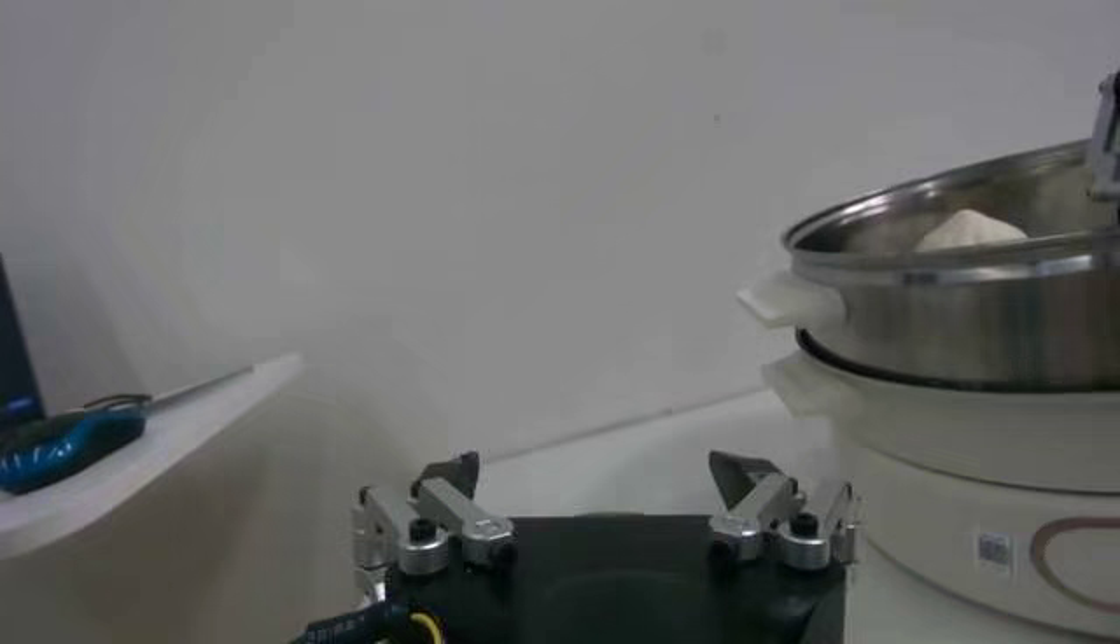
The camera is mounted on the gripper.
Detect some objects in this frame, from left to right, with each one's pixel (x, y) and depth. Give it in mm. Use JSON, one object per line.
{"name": "black screen", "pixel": [20, 399], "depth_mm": 620}
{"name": "white electric cooker", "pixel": [958, 335], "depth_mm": 277}

